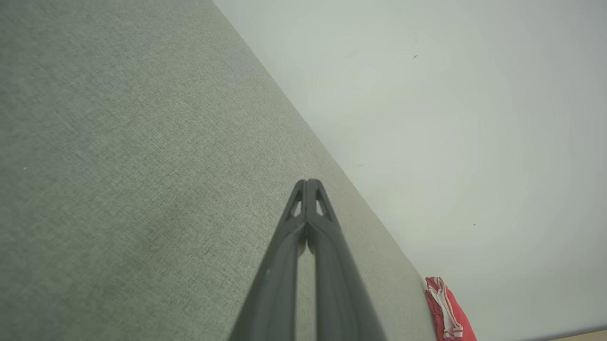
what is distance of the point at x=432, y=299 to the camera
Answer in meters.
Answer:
0.554 meters
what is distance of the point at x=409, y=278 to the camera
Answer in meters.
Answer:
0.495 meters
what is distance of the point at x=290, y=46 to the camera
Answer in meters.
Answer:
0.518 meters
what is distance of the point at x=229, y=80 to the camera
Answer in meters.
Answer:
0.277 meters
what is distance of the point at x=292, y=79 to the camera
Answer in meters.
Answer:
0.554 meters
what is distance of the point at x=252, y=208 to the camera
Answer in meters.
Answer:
0.205 meters
